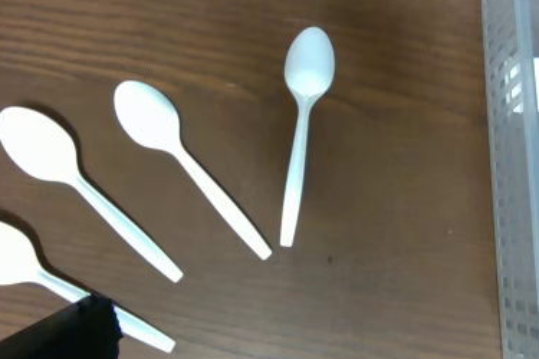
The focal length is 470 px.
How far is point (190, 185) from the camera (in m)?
0.332
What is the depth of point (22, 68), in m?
0.345
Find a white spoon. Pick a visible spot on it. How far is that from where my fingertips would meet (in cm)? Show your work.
Where the fingertips would meet: pixel (326, 322), depth ~ 9.5 cm
White spoon: pixel (38, 144), depth ~ 32.6 cm
Ahead = object depth - fingertip depth = 32.6 - 9.5 = 23.1 cm
Right of the fingertips ~ -20.5 cm
Down from the fingertips ~ -4.3 cm
Distance = sqrt(ahead**2 + right**2 + down**2) = sqrt(23.1**2 + (-20.5)**2 + (-4.3)**2) = 31.2 cm
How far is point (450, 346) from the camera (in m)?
0.318
